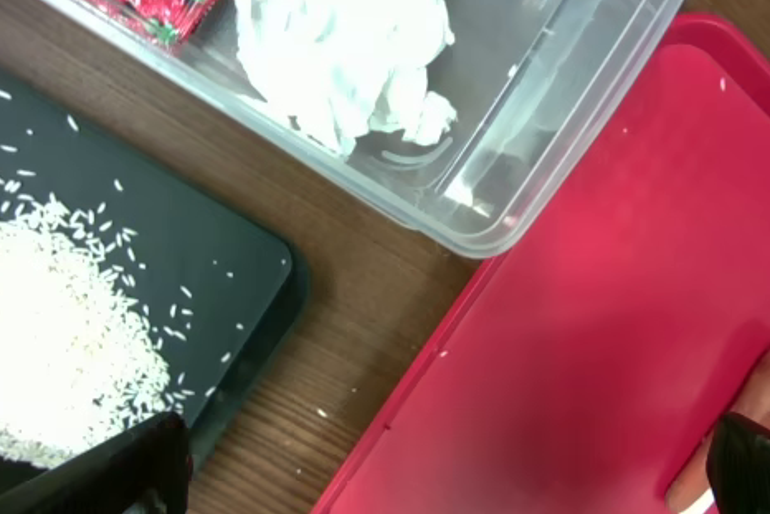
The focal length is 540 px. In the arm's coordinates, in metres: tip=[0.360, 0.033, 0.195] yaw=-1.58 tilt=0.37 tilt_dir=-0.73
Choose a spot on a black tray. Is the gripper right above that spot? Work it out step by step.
Black tray: pixel (194, 232)
Spot straight below the gripper: (358, 244)
Error right in the image ≈ -0.082 m
Error up in the image ≈ 0.009 m
Image right, in the arm's axes = (cos(yaw), sin(yaw)) = (cos(-1.58), sin(-1.58)) = (-0.009, -1.000)
Image up, in the arm's axes = (-sin(yaw), cos(yaw)) = (1.000, -0.009)
Move = error right × image right + error up × image up = -0.082 × (-0.009, -1.000) + 0.009 × (1.000, -0.009) = (0.010, 0.082) m
New position = tip + move = (0.360, 0.033) + (0.010, 0.082) = (0.370, 0.115) m
Distance to move = √(0.010² + 0.082²) = 0.083 m
Lined up (within 0.02 m)? 0.083 ≥ 0.02, so no
